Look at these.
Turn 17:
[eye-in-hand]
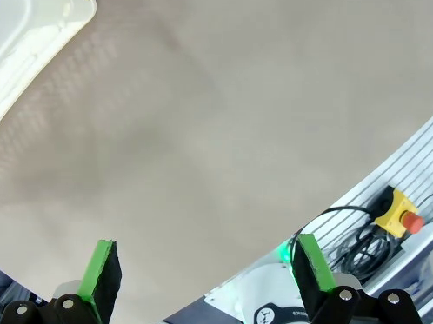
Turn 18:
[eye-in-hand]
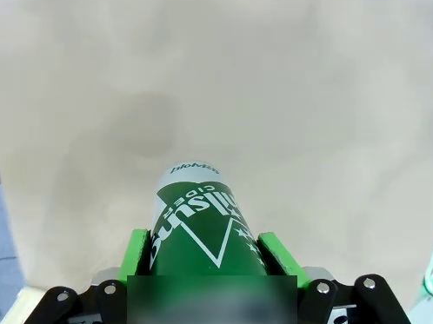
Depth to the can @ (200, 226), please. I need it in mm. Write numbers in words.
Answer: One hundred twenty-seven millimetres.
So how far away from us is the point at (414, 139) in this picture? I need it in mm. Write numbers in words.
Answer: Three hundred fourteen millimetres.
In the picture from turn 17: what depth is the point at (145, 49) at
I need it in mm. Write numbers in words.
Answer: Two hundred eighty-three millimetres.
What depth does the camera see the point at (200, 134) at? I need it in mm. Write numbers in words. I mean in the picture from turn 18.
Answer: Three hundred fourteen millimetres.
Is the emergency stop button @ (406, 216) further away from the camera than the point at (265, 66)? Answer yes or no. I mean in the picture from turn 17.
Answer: Yes.
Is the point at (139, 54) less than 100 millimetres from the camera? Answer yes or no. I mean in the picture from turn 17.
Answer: No.
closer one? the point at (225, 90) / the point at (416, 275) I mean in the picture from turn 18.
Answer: The point at (225, 90).
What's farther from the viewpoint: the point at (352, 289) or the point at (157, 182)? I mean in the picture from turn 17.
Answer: The point at (157, 182).
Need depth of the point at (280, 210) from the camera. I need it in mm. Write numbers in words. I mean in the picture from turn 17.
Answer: Three hundred ninety-four millimetres.
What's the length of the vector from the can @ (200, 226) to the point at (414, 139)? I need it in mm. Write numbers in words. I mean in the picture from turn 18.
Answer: Three hundred six millimetres.
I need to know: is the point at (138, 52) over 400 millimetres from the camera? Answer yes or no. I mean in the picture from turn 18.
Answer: No.
